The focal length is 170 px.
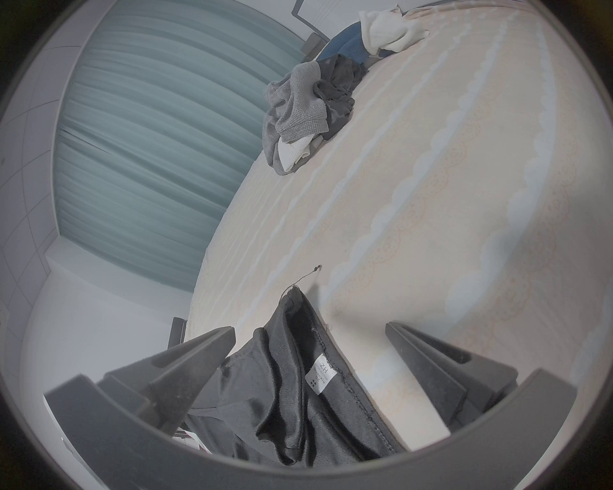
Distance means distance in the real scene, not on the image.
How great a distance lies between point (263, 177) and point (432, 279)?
1.845ft

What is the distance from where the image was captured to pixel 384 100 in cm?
17.0

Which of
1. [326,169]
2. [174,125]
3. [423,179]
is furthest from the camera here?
[174,125]

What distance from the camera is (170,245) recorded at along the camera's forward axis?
1.672 metres

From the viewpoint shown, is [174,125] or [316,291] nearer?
[316,291]

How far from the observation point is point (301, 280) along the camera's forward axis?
170 mm

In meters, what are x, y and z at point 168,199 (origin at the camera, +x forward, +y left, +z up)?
(1.357, 1.405, 0.464)

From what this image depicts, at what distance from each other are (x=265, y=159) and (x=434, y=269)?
81.5cm

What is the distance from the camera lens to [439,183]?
90 millimetres

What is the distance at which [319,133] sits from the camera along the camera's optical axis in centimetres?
24.8

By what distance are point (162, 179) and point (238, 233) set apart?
1.508 metres

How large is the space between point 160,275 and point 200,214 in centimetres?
128.2

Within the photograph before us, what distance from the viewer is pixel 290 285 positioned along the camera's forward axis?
0.182 meters

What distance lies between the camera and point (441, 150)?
0.094 m

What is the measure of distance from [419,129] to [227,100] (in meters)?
1.563

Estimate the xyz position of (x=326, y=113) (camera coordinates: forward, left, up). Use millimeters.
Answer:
(217, -32, 206)

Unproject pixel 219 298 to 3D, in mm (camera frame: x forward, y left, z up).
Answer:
(414, 240, -145)

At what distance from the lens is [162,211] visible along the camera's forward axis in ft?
4.625

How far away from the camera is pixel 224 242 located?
65.7 cm

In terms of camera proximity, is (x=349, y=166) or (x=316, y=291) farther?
(x=349, y=166)

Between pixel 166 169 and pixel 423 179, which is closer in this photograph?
pixel 423 179

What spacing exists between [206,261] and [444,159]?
129.4 centimetres

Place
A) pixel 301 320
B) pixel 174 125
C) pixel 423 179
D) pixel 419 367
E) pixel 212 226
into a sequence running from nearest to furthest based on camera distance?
pixel 419 367, pixel 423 179, pixel 301 320, pixel 174 125, pixel 212 226
